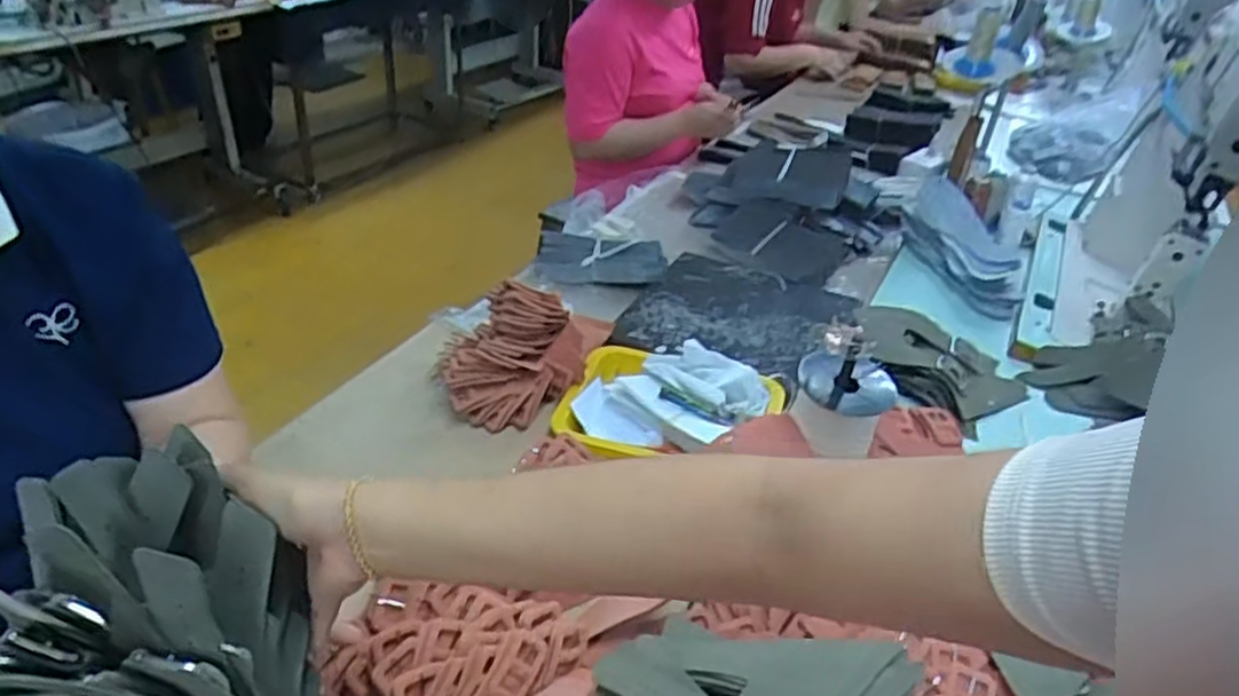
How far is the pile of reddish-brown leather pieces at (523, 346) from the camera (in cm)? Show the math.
Opposite edges: (560, 296), (456, 415)
Actual span ~ 19.7 cm
Apparent span = sqrt((560 - 456)**2 + (415 - 296)**2) = 158 px
Focal length ~ 790 px
Depth = focal length * actual span / apparent span = 790 * 19.7 / 158 = 98.5 cm
